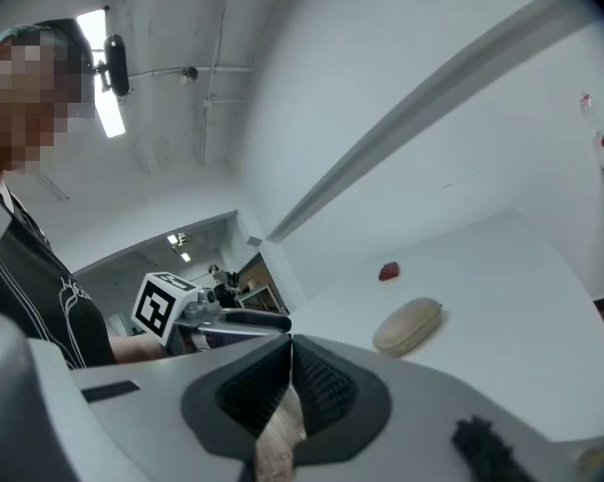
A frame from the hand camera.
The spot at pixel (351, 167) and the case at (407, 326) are 1.20 m apart.
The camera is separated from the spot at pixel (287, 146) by 1.46 m.
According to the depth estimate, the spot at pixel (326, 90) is 0.96 m from the camera.
